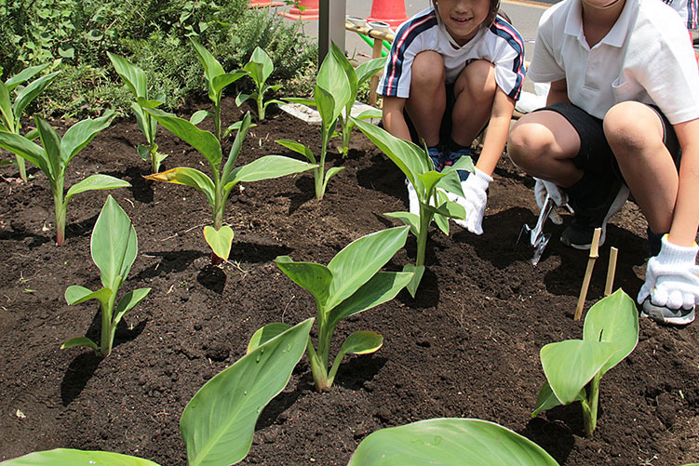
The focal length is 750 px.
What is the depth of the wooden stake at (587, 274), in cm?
175.3
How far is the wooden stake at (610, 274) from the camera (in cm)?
162.6
